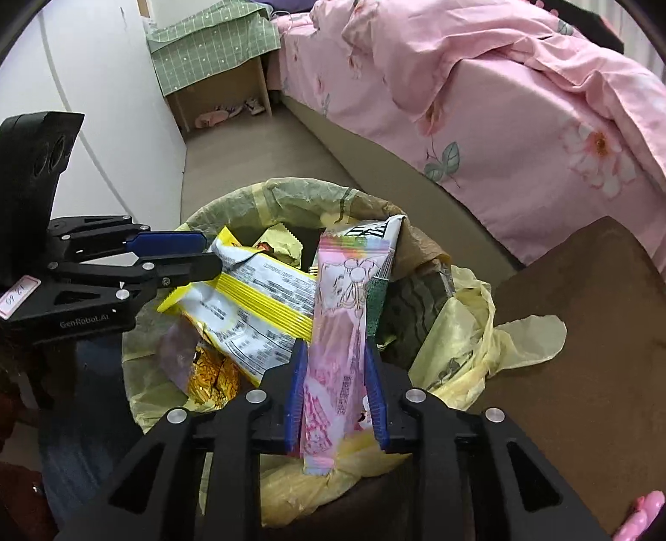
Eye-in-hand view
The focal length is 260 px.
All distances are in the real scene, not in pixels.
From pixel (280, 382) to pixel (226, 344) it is 3 in.
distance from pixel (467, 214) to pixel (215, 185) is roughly 40 in
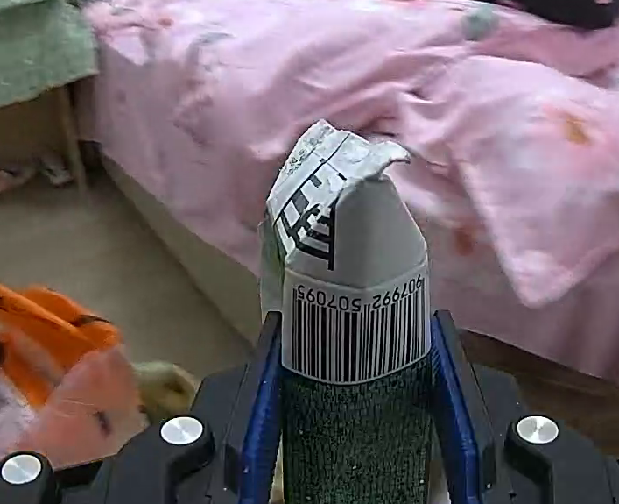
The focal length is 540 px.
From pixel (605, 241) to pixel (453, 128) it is 8 in.
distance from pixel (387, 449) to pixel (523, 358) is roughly 14 in
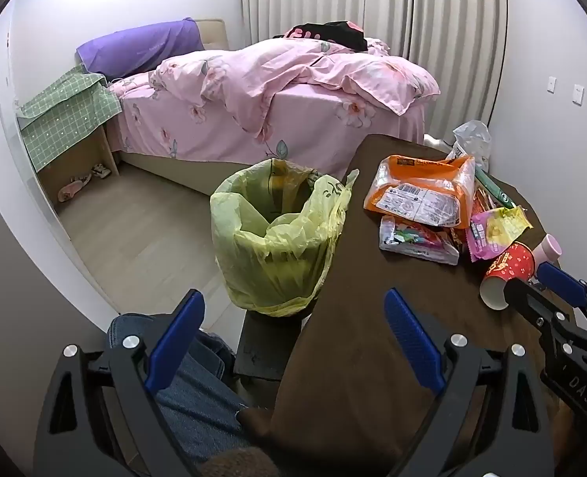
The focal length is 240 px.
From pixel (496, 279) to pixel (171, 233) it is 44 in.
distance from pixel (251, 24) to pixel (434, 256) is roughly 117 in
